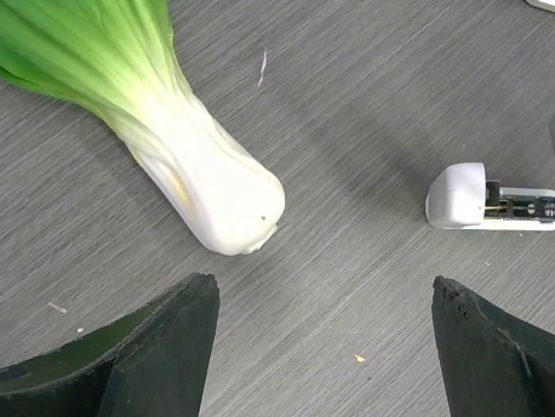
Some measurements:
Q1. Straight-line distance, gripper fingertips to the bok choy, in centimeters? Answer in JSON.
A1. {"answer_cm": 17.8}

